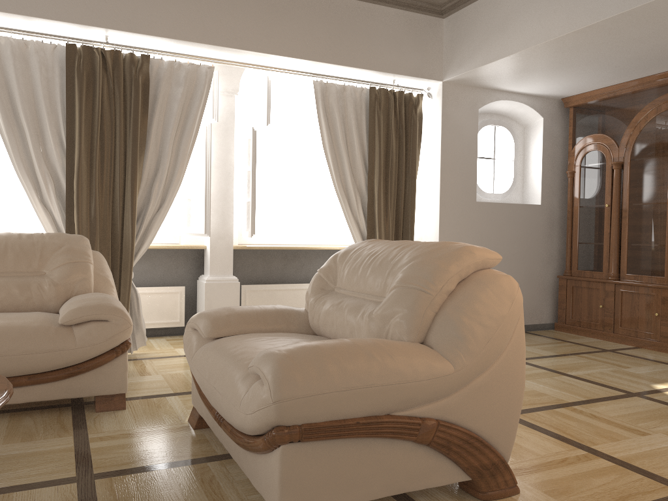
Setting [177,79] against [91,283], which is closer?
[91,283]

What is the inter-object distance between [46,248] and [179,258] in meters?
1.77

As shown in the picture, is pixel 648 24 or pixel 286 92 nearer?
pixel 648 24

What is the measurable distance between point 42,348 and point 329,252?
3.30 meters

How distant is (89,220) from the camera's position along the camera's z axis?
403 cm

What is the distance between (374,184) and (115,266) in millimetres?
2219

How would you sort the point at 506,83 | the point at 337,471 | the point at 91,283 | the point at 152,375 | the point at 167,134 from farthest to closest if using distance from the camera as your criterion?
the point at 506,83
the point at 167,134
the point at 152,375
the point at 91,283
the point at 337,471

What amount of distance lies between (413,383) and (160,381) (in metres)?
2.16

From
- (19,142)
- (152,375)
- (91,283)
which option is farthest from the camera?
(19,142)

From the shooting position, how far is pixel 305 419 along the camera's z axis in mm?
1710

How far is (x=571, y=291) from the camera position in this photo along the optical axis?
5.60m

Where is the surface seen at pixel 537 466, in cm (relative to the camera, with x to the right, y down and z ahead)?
(82, 87, 233)

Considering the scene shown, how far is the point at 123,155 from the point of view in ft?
13.7

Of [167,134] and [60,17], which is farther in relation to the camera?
[167,134]

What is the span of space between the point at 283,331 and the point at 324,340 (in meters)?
0.78

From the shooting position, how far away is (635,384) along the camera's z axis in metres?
3.67

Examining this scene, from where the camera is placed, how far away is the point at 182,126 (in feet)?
14.5

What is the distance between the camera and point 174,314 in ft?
16.4

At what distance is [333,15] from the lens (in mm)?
4691

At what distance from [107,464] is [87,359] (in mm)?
750

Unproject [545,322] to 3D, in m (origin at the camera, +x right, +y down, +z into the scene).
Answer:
(2.12, 0.72, 5.80)

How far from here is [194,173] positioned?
515 cm

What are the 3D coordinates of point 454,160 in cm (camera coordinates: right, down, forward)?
(109, -81, 526)
